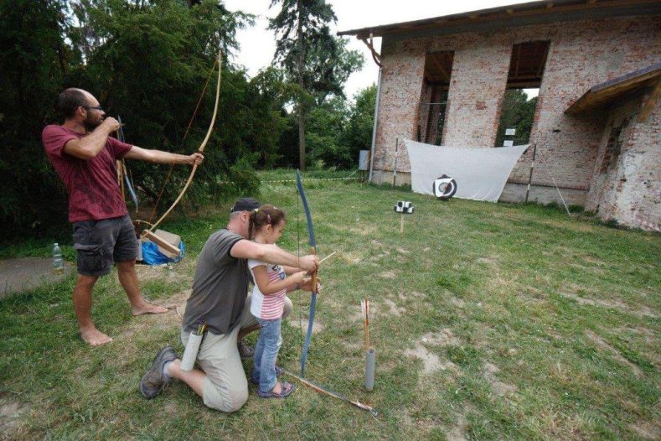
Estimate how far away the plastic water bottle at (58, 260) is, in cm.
349.4
